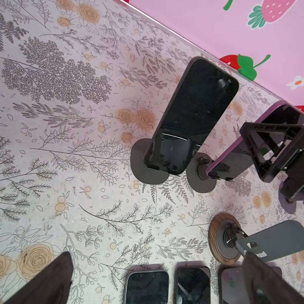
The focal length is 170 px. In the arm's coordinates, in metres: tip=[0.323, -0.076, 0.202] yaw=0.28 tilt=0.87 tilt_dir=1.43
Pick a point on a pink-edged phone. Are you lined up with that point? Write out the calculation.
Pink-edged phone: at (229, 164)
Going straight down, the gripper lands at: (100, 236)
Offset right in the picture ≈ 0.196 m
Offset up in the picture ≈ 0.108 m
Picture right, in the arm's axes = (cos(yaw), sin(yaw)) = (cos(0.28), sin(0.28)) = (0.961, 0.276)
Picture up, in the arm's axes = (-sin(yaw), cos(yaw)) = (-0.276, 0.961)
Move = offset right * picture right + offset up * picture up = 0.196 * (0.961, 0.276) + 0.108 * (-0.276, 0.961) = (0.159, 0.158) m
New position = tip + move = (0.323, -0.076) + (0.159, 0.158) = (0.482, 0.082) m
Length of the move = sqrt(0.159^2 + 0.158^2) = 0.224 m
Lined up (within 0.02 m)? 0.224 >= 0.02, so no
